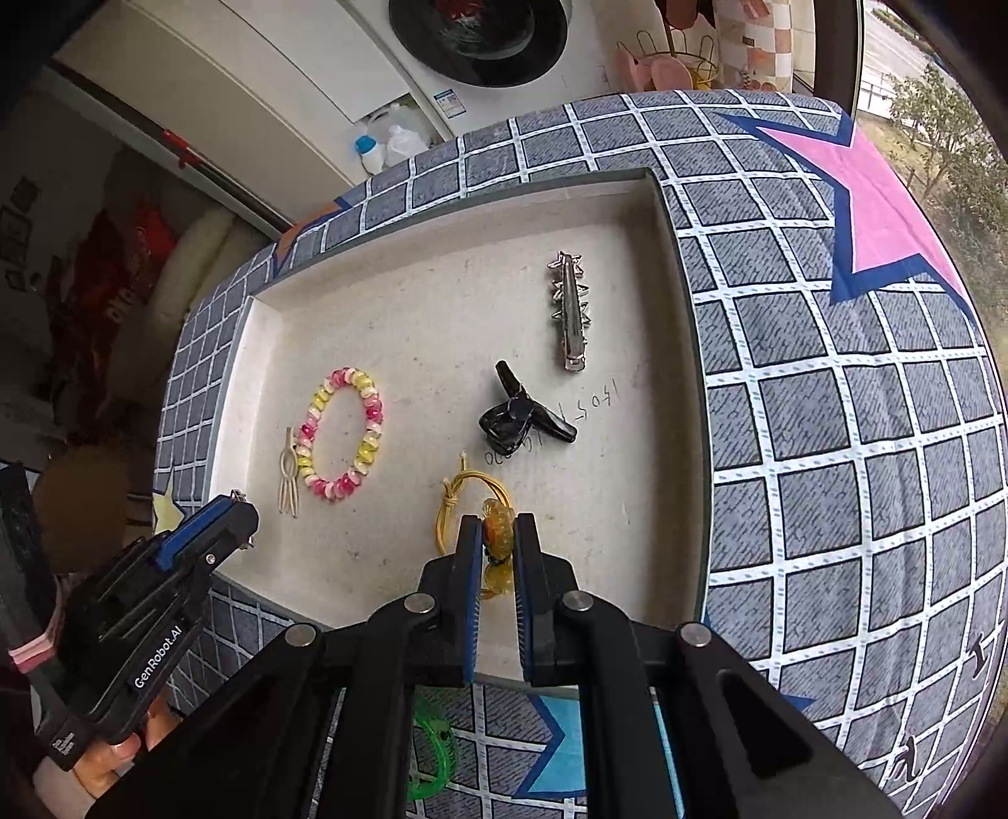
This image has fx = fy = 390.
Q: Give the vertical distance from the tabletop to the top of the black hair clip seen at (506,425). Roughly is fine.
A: about 2 centimetres
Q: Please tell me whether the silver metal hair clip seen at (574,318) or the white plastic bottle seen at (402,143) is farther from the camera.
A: the white plastic bottle
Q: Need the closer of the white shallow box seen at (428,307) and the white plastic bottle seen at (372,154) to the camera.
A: the white shallow box
